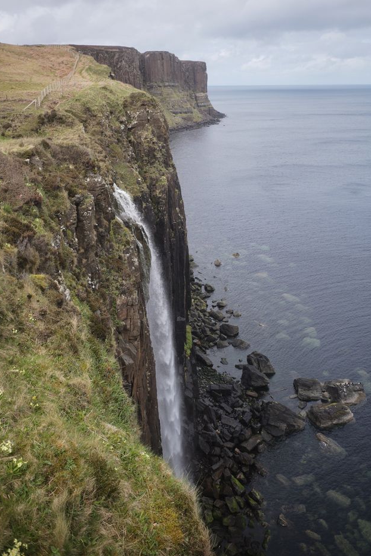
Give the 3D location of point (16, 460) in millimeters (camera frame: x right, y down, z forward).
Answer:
(-3981, 4295, 9610)

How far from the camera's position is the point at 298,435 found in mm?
38914

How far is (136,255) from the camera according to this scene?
2695cm

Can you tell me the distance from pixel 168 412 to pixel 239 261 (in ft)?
147

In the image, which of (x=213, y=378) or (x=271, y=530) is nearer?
(x=271, y=530)

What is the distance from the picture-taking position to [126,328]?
23236mm

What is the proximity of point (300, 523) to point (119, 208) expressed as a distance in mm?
27112

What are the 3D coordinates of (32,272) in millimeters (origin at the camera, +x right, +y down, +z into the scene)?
(-6289, -246, 16722)

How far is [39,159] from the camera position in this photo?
916 inches

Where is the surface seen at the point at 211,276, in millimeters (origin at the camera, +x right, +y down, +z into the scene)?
(4402, -207, 69407)

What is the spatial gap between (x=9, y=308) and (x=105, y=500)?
721 cm

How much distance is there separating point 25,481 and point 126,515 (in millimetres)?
2642

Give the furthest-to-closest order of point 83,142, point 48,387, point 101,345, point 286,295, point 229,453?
point 286,295 → point 229,453 → point 83,142 → point 101,345 → point 48,387

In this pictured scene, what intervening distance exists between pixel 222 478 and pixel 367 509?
1121 cm

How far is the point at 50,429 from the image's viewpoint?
36.1 ft

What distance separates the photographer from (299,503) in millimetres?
32048

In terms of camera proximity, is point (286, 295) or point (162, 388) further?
point (286, 295)

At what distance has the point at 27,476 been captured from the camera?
9.46m

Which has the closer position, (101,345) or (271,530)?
(101,345)

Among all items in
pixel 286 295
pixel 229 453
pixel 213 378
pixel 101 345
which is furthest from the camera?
pixel 286 295

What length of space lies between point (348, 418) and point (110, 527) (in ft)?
118

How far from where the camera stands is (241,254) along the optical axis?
249 ft

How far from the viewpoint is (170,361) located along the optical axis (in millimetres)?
35865
